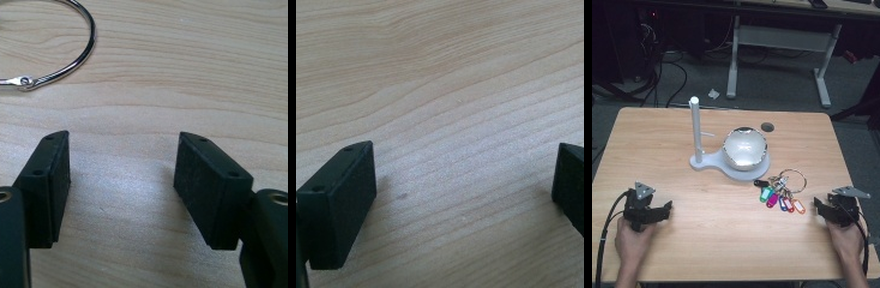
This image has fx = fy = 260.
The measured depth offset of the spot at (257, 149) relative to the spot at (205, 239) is 53 millimeters.
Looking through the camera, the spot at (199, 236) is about 108 millimeters away.
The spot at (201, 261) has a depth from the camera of 104 millimeters.
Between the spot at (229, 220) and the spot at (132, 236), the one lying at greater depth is the spot at (132, 236).
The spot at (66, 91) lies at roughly 130 millimeters from the camera.
